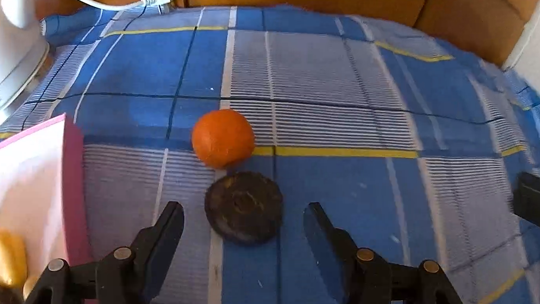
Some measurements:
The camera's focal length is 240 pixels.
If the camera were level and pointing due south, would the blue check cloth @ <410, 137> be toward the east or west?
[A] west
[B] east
[A] west

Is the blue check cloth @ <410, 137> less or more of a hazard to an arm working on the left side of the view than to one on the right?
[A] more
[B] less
[B] less

